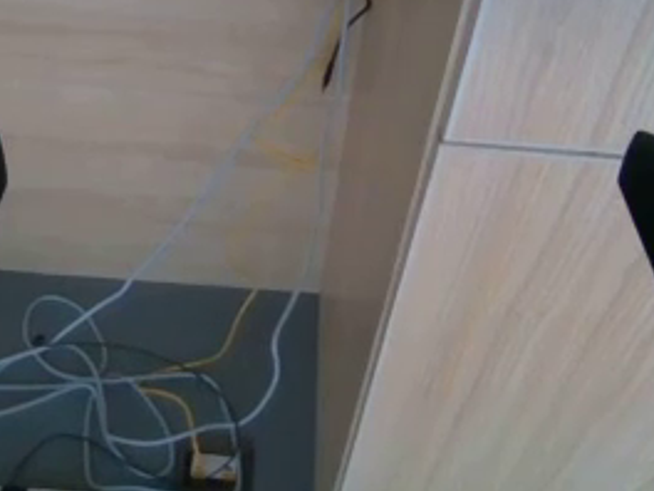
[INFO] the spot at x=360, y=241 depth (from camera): 33.1 inches.
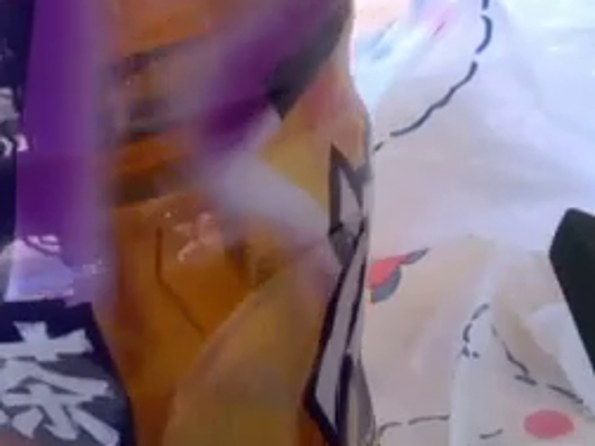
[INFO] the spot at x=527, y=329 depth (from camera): 8.5 inches.
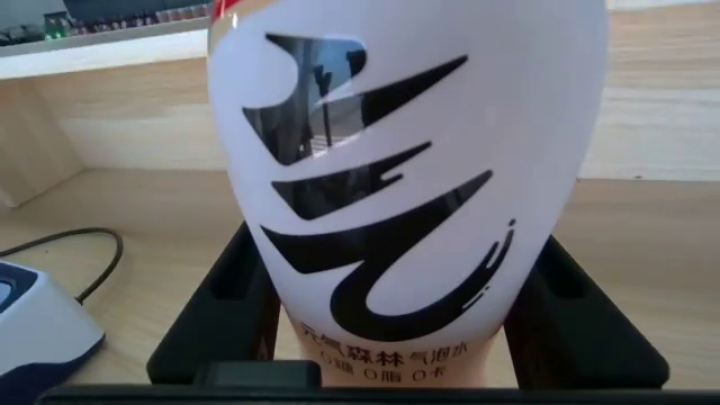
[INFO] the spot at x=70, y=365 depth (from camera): 9.8 inches.
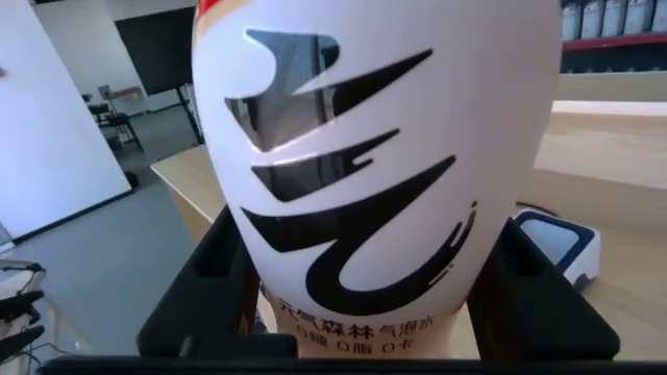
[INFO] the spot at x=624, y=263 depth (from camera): 15.6 inches.
